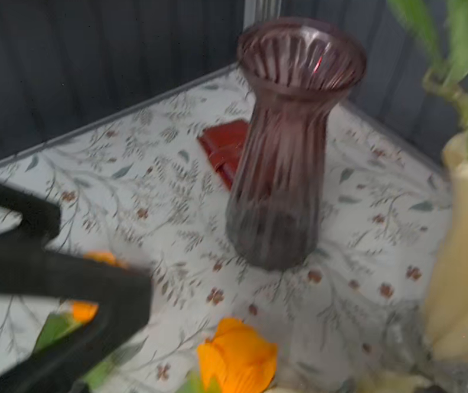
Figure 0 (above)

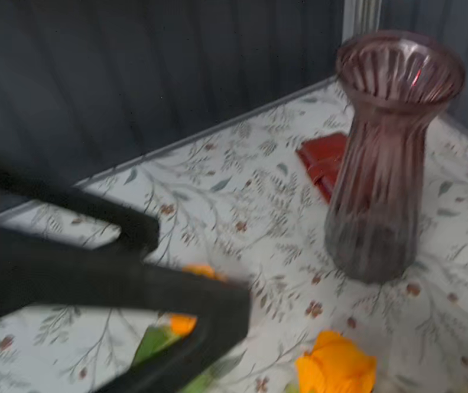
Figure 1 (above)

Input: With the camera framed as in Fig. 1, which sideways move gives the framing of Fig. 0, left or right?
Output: right
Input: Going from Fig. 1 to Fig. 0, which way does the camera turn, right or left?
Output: right
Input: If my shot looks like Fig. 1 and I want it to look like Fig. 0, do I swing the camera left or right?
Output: right
